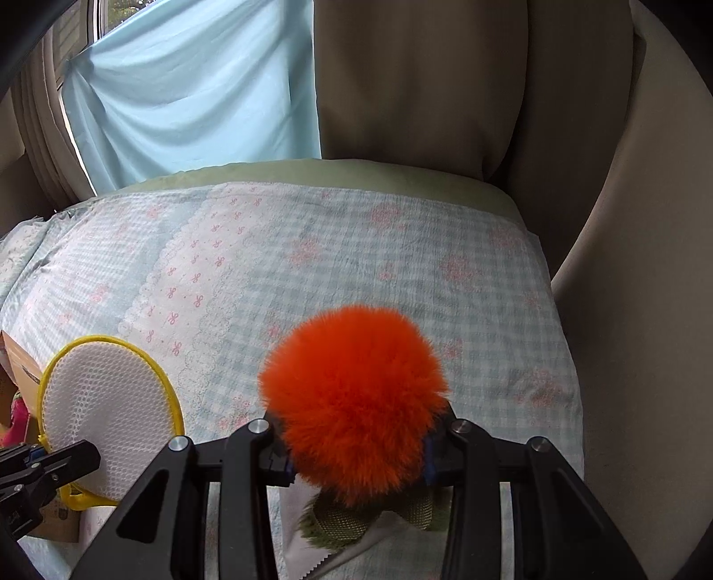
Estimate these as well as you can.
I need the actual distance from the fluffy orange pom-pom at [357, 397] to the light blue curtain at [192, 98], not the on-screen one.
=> 95.1 centimeters
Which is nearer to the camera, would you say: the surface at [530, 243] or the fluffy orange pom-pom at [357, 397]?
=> The fluffy orange pom-pom at [357, 397]
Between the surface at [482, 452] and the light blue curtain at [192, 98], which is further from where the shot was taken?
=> The light blue curtain at [192, 98]
